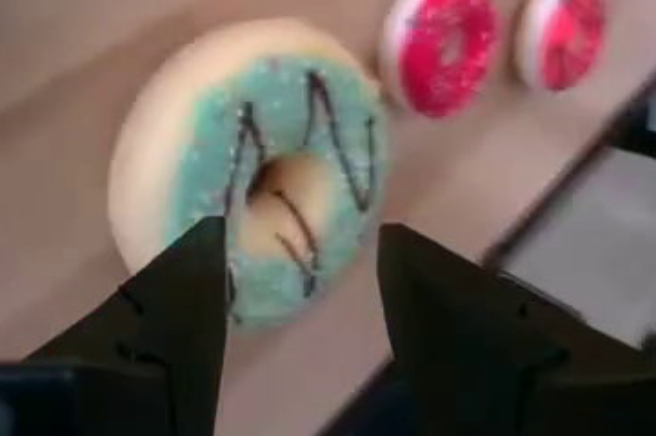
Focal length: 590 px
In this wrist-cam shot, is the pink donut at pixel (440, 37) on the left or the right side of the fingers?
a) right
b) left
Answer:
a
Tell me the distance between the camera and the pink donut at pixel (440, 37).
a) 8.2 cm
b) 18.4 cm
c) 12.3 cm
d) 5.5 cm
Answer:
b
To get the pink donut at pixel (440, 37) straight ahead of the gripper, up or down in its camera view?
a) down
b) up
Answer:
b
